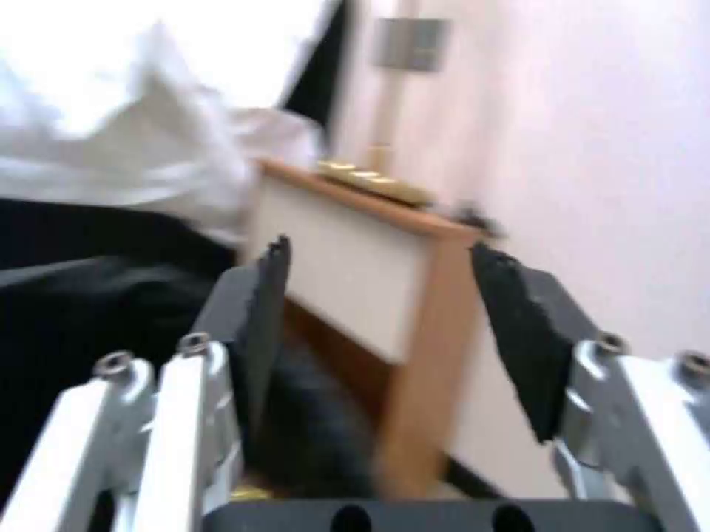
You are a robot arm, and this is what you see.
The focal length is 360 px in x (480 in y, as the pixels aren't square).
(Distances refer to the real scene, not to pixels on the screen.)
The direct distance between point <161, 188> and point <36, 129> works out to 15.5cm.
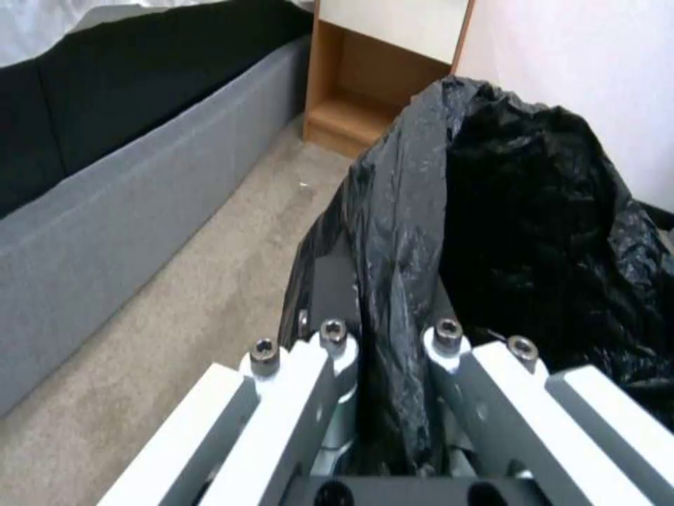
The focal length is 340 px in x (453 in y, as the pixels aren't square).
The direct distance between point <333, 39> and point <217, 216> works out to 59.7cm.
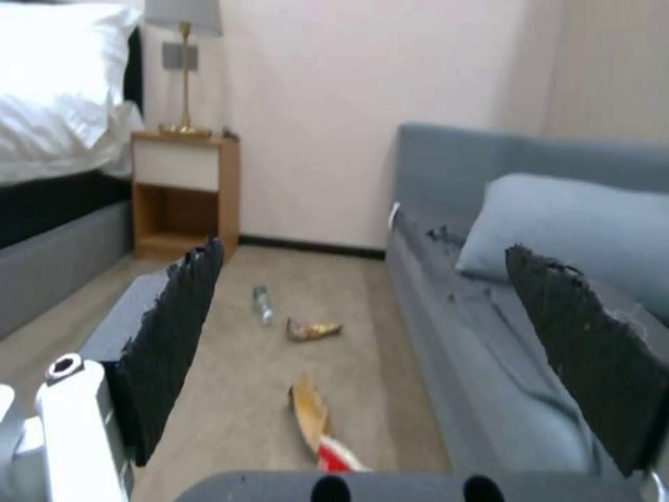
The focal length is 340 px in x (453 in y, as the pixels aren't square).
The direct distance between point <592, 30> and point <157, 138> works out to 194.0cm.
